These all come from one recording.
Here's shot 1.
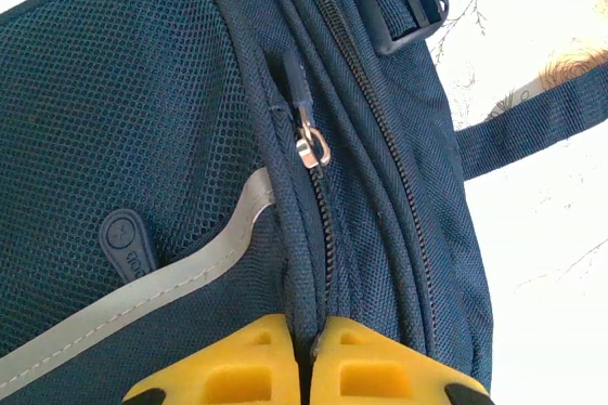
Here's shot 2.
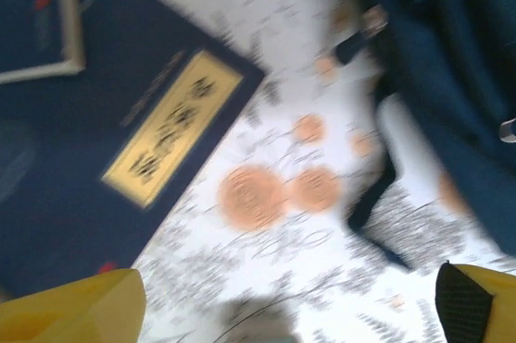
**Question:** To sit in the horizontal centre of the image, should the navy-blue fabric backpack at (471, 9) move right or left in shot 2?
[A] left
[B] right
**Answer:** [A]

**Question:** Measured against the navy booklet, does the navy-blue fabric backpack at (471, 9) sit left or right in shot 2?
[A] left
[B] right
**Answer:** [B]

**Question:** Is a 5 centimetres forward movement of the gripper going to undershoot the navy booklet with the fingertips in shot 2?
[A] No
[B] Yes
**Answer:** [B]

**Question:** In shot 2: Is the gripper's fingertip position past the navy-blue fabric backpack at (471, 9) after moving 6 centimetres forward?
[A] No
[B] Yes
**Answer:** [A]

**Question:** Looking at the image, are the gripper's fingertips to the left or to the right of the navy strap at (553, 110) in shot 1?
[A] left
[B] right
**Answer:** [A]

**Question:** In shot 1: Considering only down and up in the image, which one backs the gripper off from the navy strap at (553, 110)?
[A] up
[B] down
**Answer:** [B]

